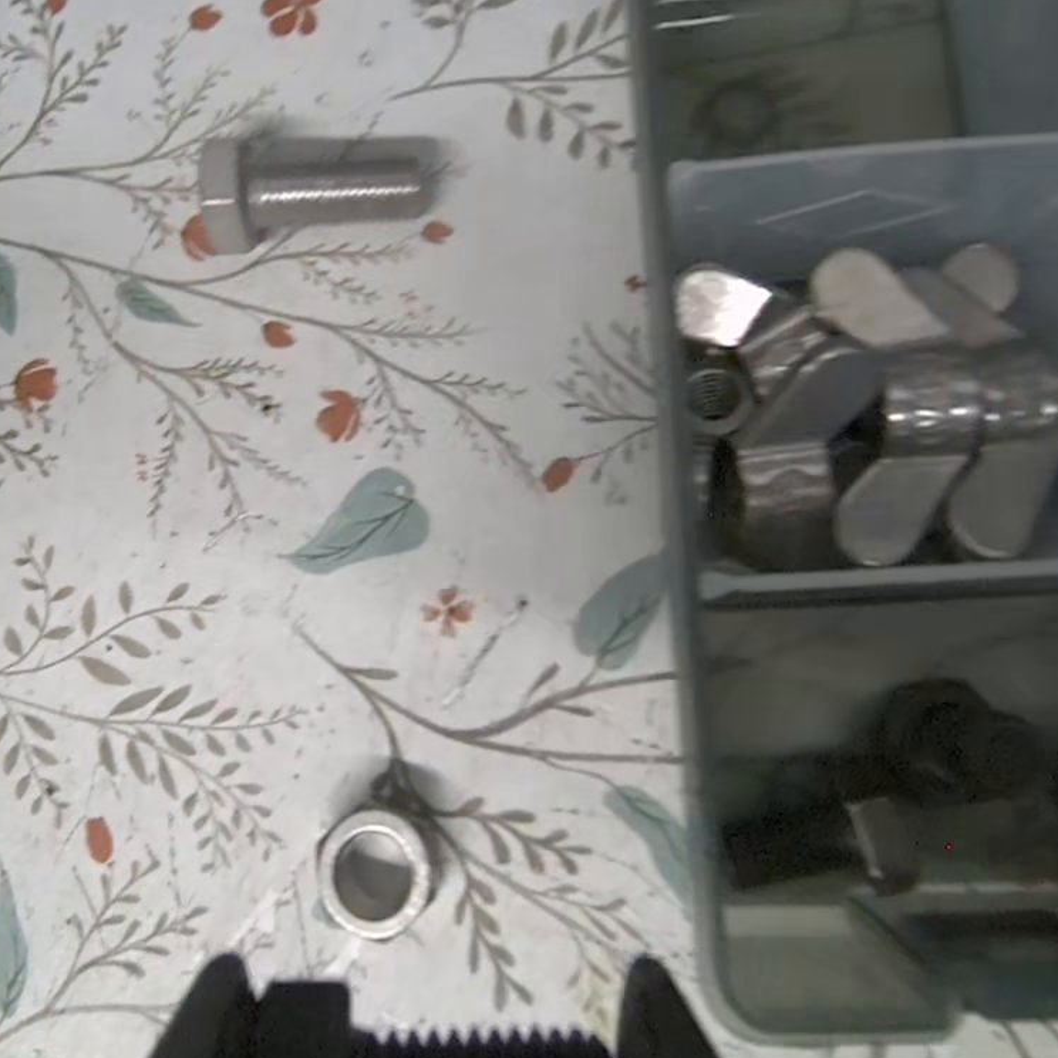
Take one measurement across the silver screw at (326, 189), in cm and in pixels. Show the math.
Real size ≈ 5.1 cm
Opposite edges: (200, 198), (429, 183)
Size in pixels = √((429 − 200)² + (198 − 183)²) = 229 px
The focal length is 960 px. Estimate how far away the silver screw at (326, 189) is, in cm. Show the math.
Distance = focal length × real size ÷ size in pixels = 960 × 5.1 ÷ 229 = 21.4 cm
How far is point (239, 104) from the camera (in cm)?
24.1
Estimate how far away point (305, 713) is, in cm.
21.5
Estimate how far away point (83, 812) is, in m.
0.218
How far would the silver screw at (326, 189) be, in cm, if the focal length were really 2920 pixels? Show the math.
Distance = focal length × real size ÷ size in pixels = 2920 × 5.1 ÷ 229 = 65.0 cm
